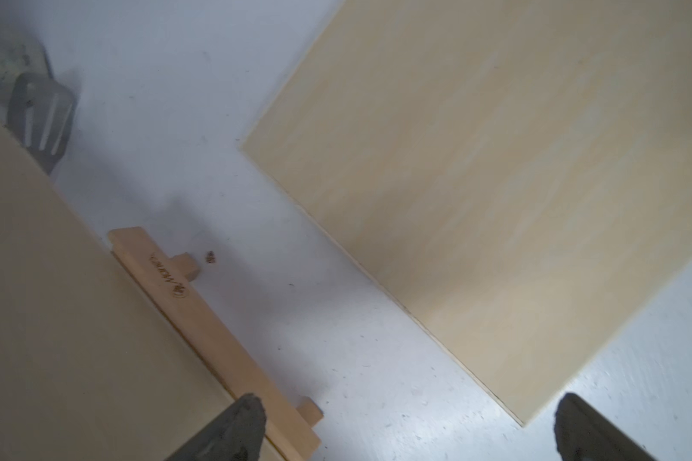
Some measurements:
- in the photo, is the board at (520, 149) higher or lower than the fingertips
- higher
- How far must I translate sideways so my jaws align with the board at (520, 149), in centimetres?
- 11.1 centimetres to the right
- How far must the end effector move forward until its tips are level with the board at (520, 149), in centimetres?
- 18.9 centimetres
